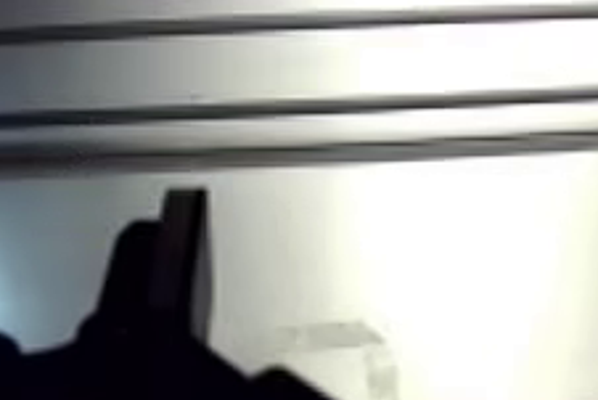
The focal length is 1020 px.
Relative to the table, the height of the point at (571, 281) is 0 cm.
